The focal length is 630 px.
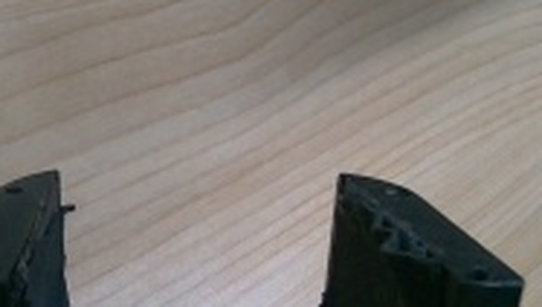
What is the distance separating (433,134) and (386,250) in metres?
0.154

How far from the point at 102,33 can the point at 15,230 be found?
77mm

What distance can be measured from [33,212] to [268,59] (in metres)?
0.108

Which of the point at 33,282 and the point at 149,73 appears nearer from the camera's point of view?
the point at 33,282

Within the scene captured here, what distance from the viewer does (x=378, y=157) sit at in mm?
213

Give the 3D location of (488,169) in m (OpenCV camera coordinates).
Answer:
(0.079, 0.007, 0.257)

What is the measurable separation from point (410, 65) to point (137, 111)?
0.110 metres

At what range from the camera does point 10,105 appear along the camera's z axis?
0.425 ft

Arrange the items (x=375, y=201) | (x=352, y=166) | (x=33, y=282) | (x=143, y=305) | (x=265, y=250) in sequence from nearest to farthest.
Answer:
(x=33, y=282), (x=375, y=201), (x=143, y=305), (x=265, y=250), (x=352, y=166)

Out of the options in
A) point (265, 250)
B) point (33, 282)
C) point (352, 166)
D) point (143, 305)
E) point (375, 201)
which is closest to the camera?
point (33, 282)

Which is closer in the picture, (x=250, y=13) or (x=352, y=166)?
(x=250, y=13)

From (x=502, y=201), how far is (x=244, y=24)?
13.7cm

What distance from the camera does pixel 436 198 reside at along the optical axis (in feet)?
0.765

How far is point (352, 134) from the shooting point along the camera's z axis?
8.08 inches

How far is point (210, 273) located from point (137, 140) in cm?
4.0

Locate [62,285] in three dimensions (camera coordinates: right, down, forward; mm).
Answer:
(-33, 21, 96)

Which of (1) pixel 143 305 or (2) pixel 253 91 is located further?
(2) pixel 253 91

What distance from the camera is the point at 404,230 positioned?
0.090 meters

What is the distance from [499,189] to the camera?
26.1 cm

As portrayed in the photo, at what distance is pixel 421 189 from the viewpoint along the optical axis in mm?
228

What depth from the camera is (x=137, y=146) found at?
151 millimetres

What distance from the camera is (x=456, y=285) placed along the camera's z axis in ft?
0.255

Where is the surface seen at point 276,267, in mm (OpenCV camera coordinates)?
(1, 32, 179)
